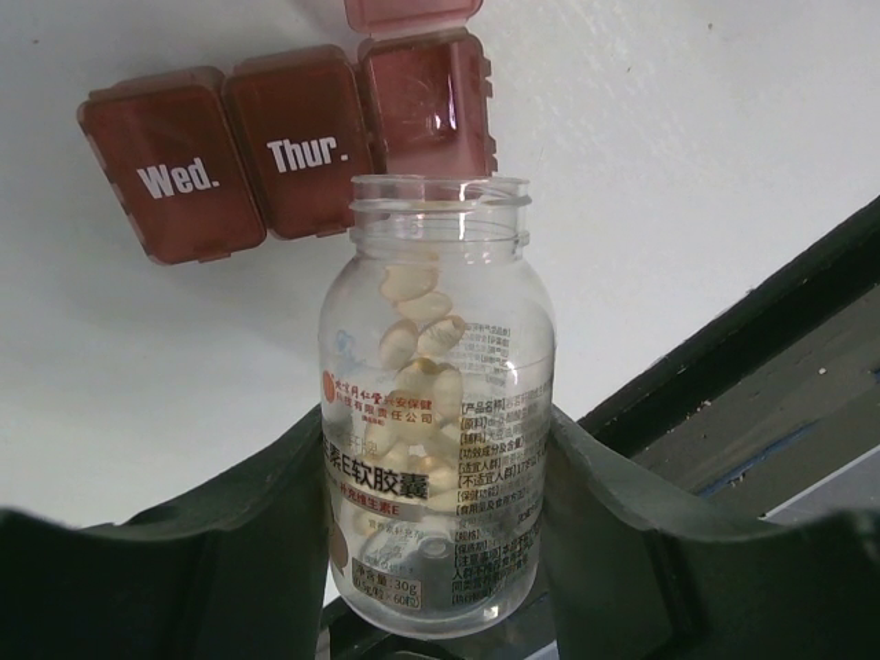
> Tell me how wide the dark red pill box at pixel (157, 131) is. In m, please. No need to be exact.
The span of the dark red pill box at pixel (157, 131) from edge to edge is 0.03 m.
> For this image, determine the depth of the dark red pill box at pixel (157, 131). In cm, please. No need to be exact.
In camera coordinates, the dark red pill box at pixel (157, 131) has a depth of 11 cm.
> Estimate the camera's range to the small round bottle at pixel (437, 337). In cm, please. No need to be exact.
The z-distance from the camera to the small round bottle at pixel (437, 337) is 10 cm.
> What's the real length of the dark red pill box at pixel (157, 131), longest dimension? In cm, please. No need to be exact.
The maximum extent of the dark red pill box at pixel (157, 131) is roughly 4 cm.
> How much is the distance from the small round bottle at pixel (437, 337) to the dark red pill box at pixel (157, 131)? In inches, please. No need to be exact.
From the small round bottle at pixel (437, 337) to the dark red pill box at pixel (157, 131) it is 3 in.
